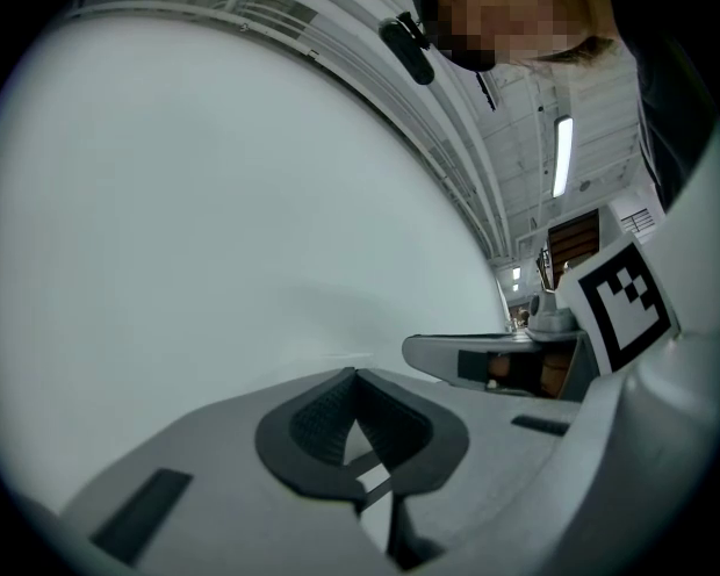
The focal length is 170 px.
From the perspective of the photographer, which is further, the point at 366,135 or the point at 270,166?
the point at 366,135

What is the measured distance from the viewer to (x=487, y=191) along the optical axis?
1555mm

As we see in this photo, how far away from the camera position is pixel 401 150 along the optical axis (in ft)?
3.19

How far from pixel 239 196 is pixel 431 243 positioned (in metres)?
0.76

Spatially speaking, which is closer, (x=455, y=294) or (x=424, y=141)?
(x=455, y=294)

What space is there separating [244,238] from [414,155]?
150.5 cm

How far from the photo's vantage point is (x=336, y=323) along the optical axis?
0.30m

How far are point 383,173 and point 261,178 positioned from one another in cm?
53.8

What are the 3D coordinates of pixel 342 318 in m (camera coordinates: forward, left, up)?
(0.315, 0.033, -0.056)

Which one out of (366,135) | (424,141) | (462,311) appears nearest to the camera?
(366,135)

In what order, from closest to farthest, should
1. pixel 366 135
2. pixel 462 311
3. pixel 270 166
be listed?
pixel 270 166
pixel 366 135
pixel 462 311

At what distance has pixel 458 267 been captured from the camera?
3.344 ft

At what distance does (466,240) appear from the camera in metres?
1.58

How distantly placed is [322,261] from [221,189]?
0.21m

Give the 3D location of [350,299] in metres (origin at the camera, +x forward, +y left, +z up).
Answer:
(0.340, 0.019, -0.022)

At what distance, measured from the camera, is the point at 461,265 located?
110.9 centimetres

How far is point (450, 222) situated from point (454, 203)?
0.80 metres

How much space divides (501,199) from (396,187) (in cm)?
176.8

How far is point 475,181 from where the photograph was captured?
1.34 meters

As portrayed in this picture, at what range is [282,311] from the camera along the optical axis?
9.54 inches

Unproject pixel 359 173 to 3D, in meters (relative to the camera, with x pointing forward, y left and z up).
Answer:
(0.502, 0.000, 0.367)

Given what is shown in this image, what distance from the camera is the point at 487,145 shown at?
130.9 cm
